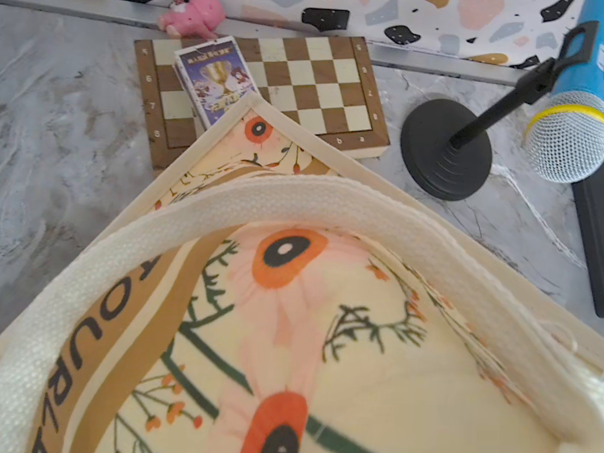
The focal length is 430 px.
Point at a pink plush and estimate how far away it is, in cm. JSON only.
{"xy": [193, 18], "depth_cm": 42.7}
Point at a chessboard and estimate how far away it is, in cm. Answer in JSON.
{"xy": [313, 75], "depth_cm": 44.0}
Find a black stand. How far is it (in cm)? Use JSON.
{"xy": [447, 147], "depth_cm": 49.0}
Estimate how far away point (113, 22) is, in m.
0.440
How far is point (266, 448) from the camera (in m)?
0.099
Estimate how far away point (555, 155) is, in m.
0.288
